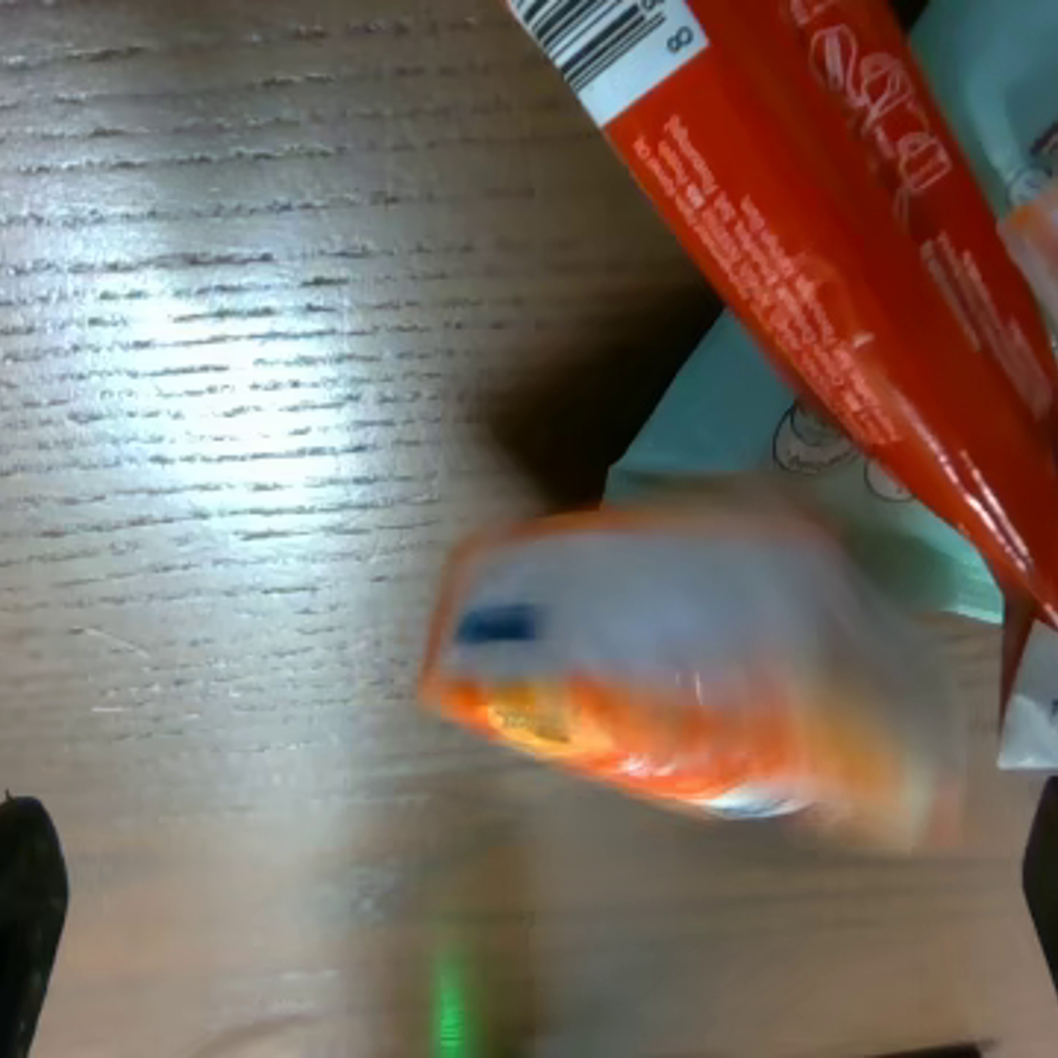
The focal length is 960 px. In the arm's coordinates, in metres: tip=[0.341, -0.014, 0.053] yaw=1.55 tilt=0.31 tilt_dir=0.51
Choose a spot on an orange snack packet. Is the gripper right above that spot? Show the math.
Orange snack packet: pixel (774, 127)
Where the gripper would land: (496, 702)
Error right in the picture: about 0.031 m
Error up in the picture: about 0.059 m
Picture right, in the arm's axes = (cos(yaw), sin(yaw)) = (cos(1.55), sin(1.55)) = (0.021, 1.000)
Picture up, in the arm's axes = (-sin(yaw), cos(yaw)) = (-1.000, 0.021)
Move = error right * picture right + error up * picture up = 0.031 * (0.021, 1.000) + 0.059 * (-1.000, 0.021) = (-0.058, 0.032) m
New position = tip + move = (0.341, -0.014) + (-0.058, 0.032) = (0.283, 0.018) m
Distance to move = sqrt((-0.058)^2 + 0.032^2) = 0.066 m
Lined up (within 0.02 m)? 0.066 >= 0.02, so no
